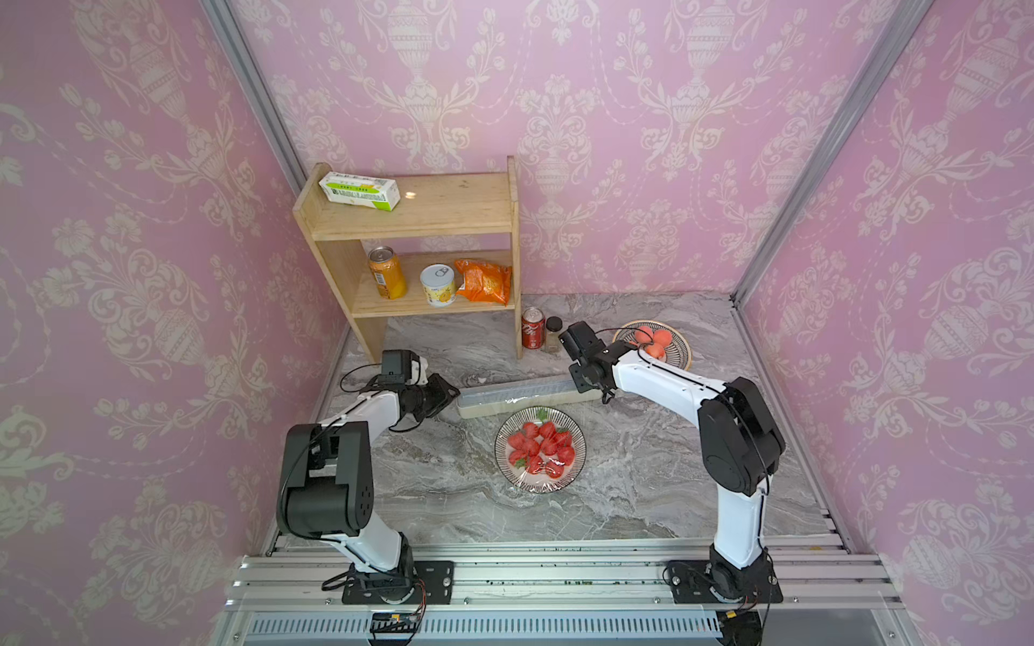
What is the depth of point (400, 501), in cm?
85.6
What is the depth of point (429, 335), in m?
1.145
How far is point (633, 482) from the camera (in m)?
0.876
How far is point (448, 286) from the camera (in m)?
0.881
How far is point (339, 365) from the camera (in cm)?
113.9
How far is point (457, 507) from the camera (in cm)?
84.9
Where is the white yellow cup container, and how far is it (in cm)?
(439, 283), 88.0 cm
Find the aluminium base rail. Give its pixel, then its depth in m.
(627, 585), 0.766 m
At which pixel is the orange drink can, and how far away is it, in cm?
(388, 270), 85.5 cm
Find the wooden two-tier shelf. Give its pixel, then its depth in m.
(336, 231), 0.745 m
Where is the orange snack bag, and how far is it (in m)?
(482, 282), 0.898 m
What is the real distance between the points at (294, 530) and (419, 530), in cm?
39.6
